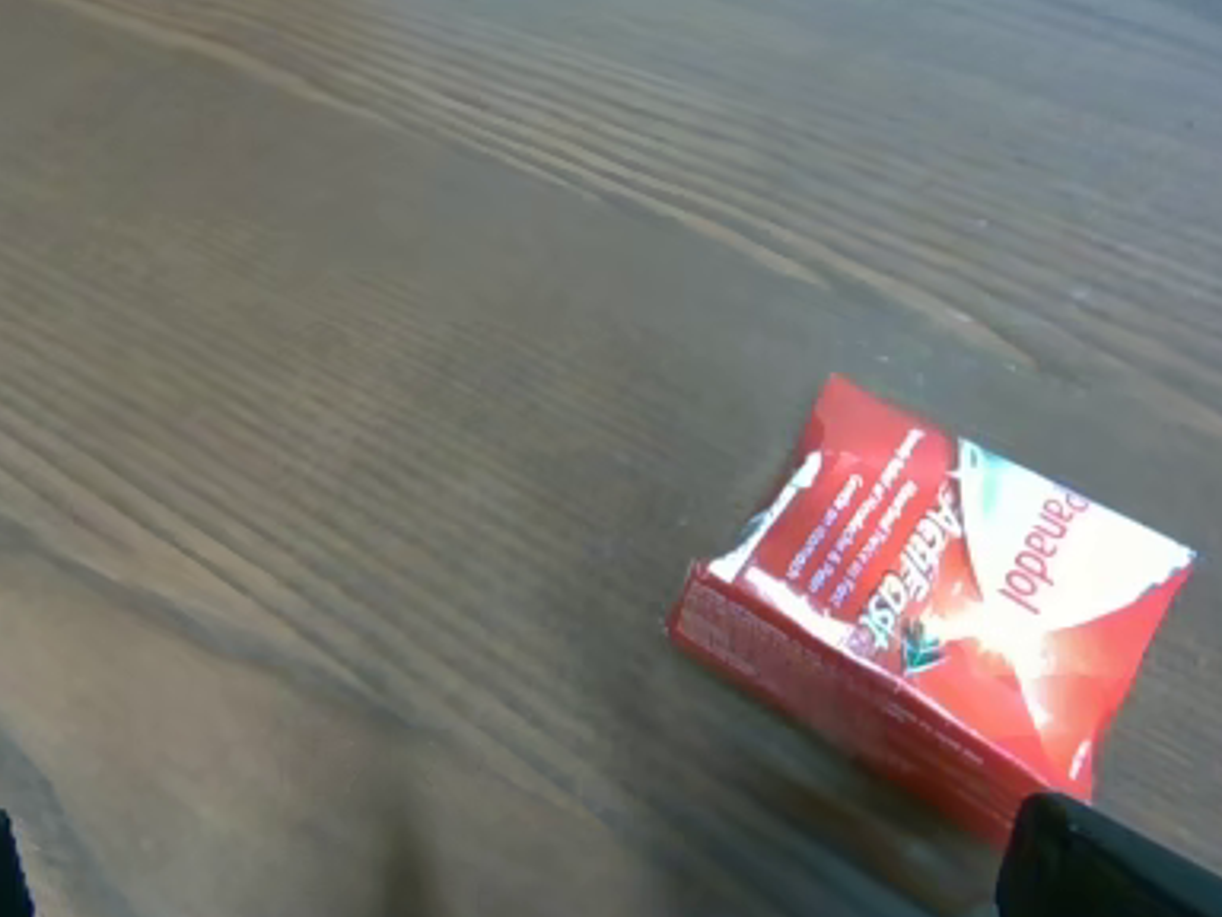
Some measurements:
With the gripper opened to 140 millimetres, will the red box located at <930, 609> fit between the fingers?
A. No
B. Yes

B

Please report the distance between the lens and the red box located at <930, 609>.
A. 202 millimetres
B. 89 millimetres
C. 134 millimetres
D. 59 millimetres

A

